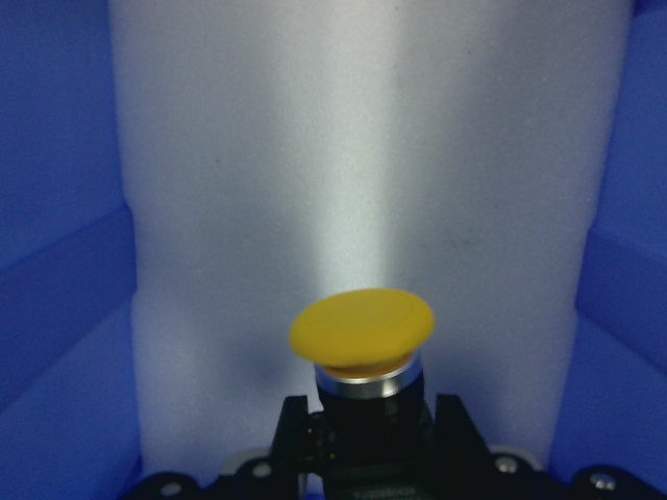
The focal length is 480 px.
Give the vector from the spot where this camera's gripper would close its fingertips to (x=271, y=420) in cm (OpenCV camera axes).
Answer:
(-3.9, 1.3, 4.2)

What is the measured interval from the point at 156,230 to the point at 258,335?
5.6cm

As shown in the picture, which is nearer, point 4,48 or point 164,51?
point 4,48

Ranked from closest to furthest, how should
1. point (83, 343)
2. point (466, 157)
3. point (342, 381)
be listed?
1. point (342, 381)
2. point (83, 343)
3. point (466, 157)

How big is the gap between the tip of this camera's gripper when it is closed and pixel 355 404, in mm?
39

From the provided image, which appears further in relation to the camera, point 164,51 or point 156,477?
point 164,51

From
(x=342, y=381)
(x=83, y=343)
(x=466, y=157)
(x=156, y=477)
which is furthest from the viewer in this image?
(x=466, y=157)

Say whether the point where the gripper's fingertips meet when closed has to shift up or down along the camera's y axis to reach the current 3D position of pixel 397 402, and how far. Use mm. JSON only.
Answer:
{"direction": "up", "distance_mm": 18}

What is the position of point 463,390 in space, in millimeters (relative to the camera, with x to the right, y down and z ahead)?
(53, 58, 200)

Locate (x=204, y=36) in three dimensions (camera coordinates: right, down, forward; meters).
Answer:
(-0.044, -0.072, 0.162)

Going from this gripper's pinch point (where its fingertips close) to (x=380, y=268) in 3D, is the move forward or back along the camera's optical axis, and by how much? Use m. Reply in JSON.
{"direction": "forward", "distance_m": 0.025}

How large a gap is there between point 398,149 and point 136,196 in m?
0.10

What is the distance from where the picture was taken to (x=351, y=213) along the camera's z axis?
0.18 metres

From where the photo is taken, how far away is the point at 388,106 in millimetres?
170

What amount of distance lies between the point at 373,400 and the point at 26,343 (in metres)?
0.09

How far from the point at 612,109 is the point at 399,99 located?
0.248 ft

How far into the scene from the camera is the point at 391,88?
0.552 ft

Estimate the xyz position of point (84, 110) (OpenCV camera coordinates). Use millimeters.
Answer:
(-76, -42, 146)

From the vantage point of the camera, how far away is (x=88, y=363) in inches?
6.10

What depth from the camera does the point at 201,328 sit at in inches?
7.49

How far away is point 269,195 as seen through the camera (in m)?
0.18

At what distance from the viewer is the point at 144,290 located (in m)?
0.18

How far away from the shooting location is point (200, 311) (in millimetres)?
188

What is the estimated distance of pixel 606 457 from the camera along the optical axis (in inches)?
6.84

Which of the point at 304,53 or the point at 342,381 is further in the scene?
the point at 304,53

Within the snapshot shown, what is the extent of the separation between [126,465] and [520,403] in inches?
6.33

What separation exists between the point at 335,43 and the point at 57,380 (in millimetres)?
136
